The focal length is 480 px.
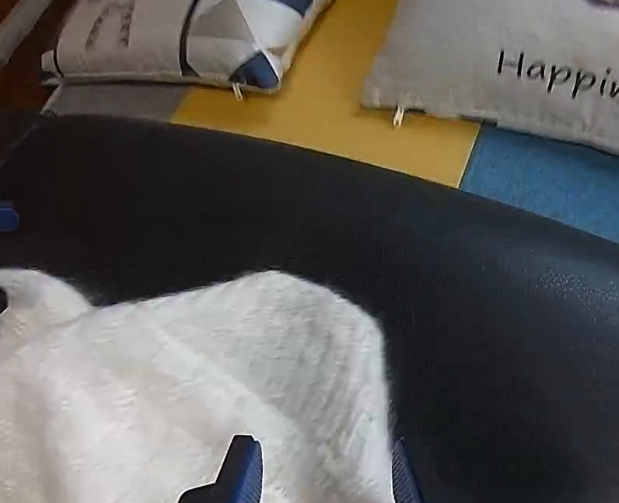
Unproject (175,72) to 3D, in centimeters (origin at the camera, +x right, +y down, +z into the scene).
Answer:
(-16.7, -22.8, 55.7)

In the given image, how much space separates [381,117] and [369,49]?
11.5 cm

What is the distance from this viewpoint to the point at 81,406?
16.5 centimetres

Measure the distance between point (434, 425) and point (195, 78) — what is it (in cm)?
51.2

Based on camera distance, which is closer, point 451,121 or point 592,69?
point 592,69

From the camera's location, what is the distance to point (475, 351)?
165 mm

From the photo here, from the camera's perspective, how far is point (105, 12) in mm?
613

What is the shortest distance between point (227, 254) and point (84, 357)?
0.267 ft

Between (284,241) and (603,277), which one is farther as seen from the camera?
(284,241)

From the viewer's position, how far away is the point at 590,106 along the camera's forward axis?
0.35m

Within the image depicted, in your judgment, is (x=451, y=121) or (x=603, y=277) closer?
(x=603, y=277)

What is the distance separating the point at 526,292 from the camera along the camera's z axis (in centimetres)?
16.8

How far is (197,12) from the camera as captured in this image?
1.701ft

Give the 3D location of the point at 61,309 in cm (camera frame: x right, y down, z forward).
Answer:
(-12.8, 2.6, 22.3)

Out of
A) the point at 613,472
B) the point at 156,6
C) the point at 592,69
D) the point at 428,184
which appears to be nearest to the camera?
the point at 613,472

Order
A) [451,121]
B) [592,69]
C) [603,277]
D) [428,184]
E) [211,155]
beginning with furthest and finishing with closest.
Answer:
[451,121] → [592,69] → [211,155] → [428,184] → [603,277]

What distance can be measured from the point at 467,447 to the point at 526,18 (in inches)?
14.46

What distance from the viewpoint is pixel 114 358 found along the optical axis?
176 mm

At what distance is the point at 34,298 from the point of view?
0.23m

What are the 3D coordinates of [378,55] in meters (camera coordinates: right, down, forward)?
(0.069, -0.206, 0.467)

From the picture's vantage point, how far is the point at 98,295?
0.24 m

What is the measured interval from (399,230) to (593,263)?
0.08 m
